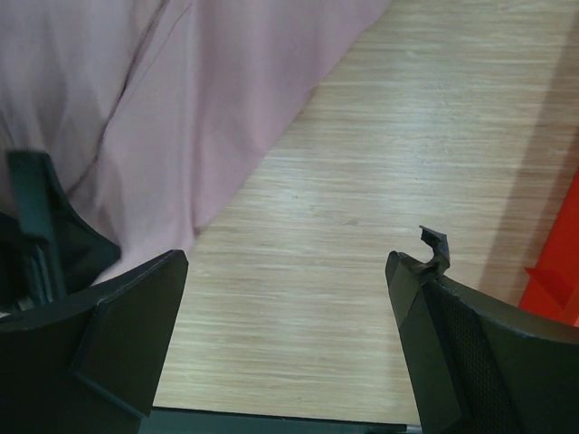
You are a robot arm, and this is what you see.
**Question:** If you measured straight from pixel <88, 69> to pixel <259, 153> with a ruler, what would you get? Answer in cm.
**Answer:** I'd say 12.6 centimetres.

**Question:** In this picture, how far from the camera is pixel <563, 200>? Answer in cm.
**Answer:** 26.5 centimetres from the camera.

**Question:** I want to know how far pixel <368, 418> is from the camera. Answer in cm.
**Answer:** Depth: 38.5 centimetres.

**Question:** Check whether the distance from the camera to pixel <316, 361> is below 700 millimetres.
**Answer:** yes

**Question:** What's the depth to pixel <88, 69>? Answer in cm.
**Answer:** Approximately 23.3 centimetres.

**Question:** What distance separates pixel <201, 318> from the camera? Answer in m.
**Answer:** Close to 0.337 metres.

